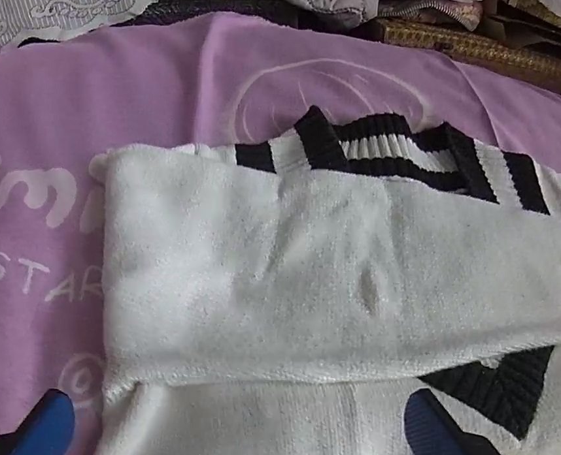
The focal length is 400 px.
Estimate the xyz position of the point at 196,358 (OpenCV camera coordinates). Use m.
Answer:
(-0.033, 0.052, 0.151)

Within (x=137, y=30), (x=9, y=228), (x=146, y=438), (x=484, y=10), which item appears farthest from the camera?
(x=484, y=10)

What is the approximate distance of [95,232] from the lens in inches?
8.33

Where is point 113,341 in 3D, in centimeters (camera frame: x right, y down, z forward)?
(-6.9, 4.6, 15.1)

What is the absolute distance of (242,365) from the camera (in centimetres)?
15.1

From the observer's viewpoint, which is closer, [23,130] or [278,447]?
[278,447]

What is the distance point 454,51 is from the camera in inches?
18.84

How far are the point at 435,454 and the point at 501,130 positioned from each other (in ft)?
0.933

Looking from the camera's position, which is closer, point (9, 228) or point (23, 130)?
point (9, 228)

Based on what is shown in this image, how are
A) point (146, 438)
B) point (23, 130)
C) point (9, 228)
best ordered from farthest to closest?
point (23, 130), point (9, 228), point (146, 438)

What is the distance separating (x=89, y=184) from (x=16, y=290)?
88 mm

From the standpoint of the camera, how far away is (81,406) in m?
0.141

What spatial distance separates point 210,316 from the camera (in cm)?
17.0

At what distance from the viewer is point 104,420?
131 mm

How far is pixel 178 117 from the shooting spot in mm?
290

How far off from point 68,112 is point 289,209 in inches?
7.99

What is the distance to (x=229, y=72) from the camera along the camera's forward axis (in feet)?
1.089

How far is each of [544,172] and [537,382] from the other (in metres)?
0.186

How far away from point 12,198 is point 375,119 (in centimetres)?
25.2

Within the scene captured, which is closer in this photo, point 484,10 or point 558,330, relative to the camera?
point 558,330

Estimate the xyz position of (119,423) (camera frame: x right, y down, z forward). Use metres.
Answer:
(-0.059, 0.072, 0.127)

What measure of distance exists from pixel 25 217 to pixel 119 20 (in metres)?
0.388

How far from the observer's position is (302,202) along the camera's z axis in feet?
0.733
